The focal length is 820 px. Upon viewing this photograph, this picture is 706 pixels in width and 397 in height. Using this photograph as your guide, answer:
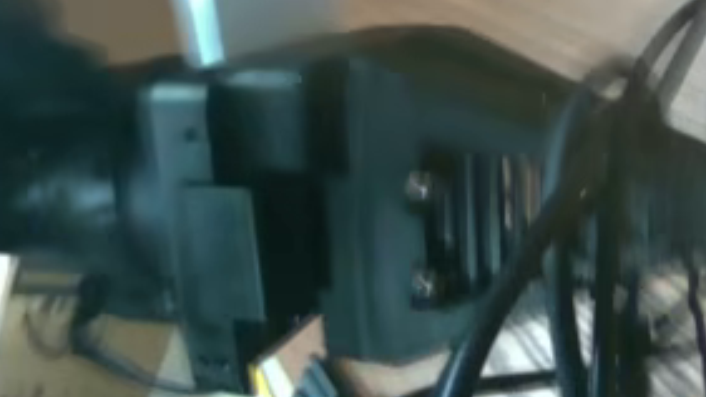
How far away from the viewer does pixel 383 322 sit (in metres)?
0.16

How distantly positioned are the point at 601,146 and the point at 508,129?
0.063 ft

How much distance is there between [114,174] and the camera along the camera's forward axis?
191 millimetres

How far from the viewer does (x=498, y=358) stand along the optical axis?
47.0cm

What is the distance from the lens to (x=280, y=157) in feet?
0.50

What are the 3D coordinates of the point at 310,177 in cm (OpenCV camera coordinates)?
(-0.8, -0.4, 15.6)

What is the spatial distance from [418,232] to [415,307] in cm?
1.6

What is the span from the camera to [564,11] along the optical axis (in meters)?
0.46

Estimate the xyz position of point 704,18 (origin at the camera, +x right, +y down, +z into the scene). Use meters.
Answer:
(0.171, -0.087, 0.380)

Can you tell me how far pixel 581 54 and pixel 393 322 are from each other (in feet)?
1.06

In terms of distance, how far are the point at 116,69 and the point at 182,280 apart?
0.238 feet

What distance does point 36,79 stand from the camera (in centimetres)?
19.6

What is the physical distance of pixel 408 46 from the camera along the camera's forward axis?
0.575 ft

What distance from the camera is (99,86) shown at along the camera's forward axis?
0.20 m

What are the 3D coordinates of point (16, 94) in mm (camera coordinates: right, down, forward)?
(-77, -24, 196)

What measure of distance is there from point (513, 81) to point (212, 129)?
0.06m

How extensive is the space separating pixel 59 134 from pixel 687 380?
297 millimetres

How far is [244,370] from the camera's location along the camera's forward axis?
0.530 feet
